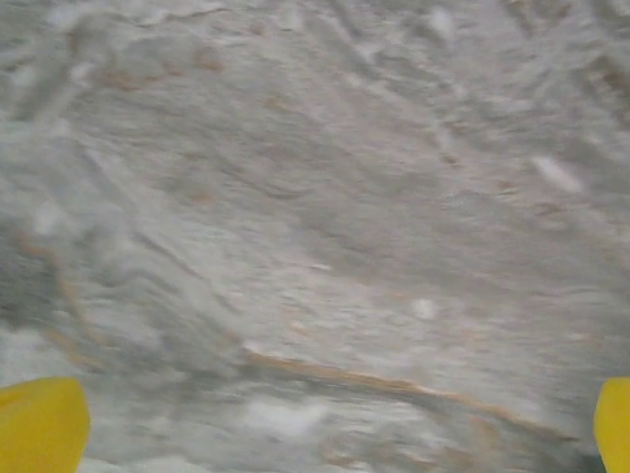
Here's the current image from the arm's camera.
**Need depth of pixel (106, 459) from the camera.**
20.8 centimeters

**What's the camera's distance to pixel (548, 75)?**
30.0 centimeters

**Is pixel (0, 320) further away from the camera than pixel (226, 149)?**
no

